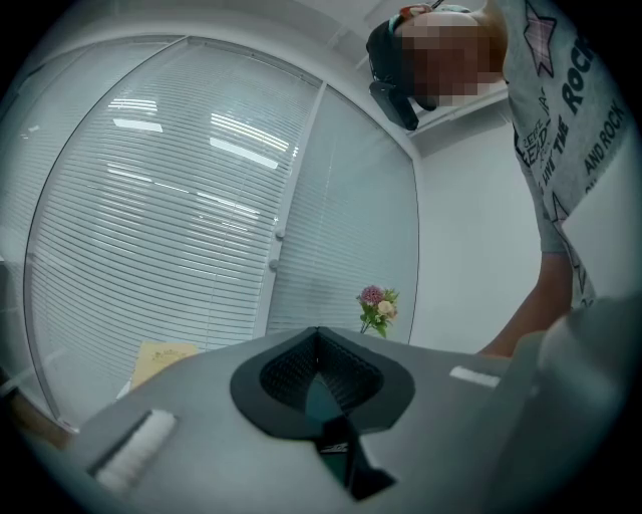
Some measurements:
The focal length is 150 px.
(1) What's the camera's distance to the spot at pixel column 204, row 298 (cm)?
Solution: Around 40.0 centimeters.
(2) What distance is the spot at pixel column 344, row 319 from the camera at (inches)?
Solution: Around 26.5 inches.
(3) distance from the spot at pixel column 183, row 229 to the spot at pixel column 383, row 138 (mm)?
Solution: Around 1486 millimeters.
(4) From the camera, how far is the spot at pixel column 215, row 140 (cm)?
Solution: Around 41.9 centimeters.
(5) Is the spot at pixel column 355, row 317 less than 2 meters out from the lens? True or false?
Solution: True.
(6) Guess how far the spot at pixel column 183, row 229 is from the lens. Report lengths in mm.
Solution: Around 375 millimeters.
